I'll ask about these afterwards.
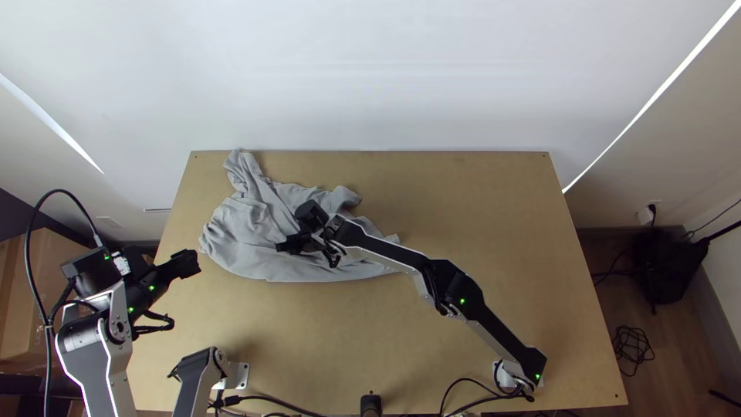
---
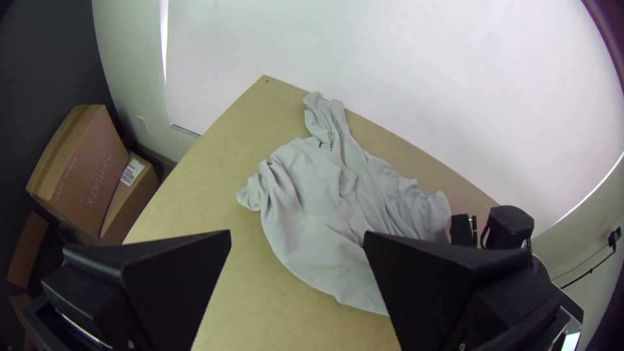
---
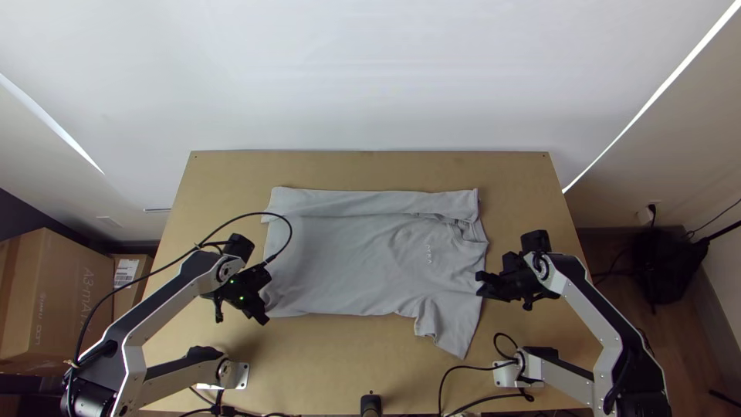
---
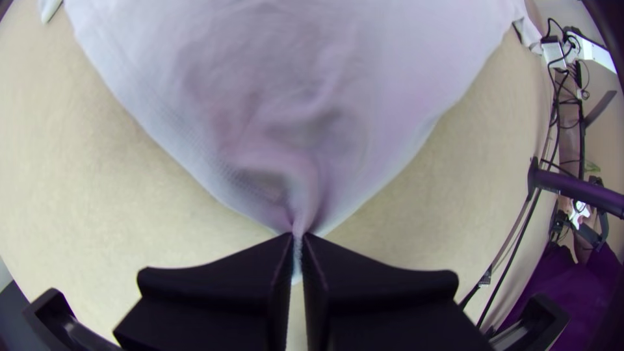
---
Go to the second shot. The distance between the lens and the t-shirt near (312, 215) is 34 centimetres.
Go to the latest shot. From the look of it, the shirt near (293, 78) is 10 centimetres from the camera.
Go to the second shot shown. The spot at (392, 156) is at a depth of 52 centimetres.
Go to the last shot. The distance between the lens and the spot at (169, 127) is 10 centimetres.
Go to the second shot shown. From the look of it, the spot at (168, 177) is 34 centimetres from the camera.
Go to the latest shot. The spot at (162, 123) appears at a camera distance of 9 centimetres.
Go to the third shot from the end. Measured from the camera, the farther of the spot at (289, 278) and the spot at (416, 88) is the spot at (416, 88).
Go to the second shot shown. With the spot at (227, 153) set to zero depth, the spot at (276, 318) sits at -13 centimetres.
